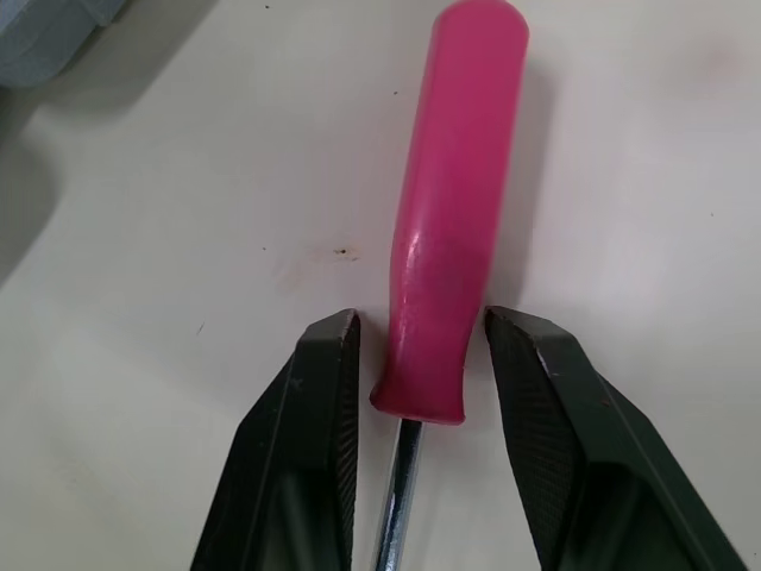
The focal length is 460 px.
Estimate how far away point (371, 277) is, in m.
0.099
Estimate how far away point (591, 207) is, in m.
0.099
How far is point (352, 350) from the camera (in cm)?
8.5
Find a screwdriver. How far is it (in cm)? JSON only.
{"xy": [458, 202], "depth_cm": 8.8}
